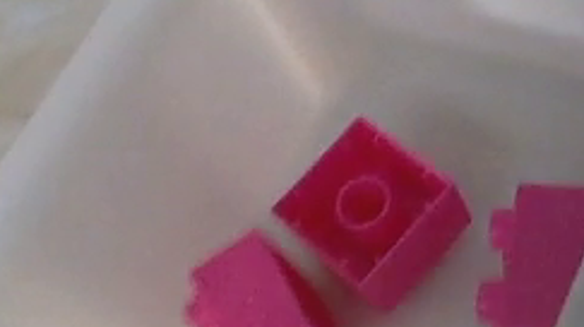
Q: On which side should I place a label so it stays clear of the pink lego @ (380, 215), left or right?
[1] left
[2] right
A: [1] left
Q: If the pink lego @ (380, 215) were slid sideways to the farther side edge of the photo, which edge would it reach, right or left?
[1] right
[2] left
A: [2] left
